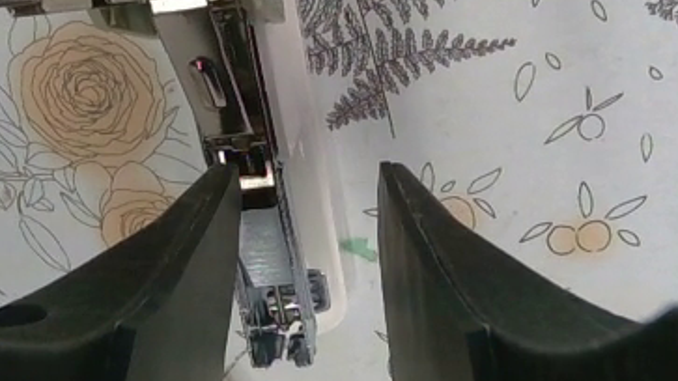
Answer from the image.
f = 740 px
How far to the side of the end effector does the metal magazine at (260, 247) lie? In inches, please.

0.4 in to the left.

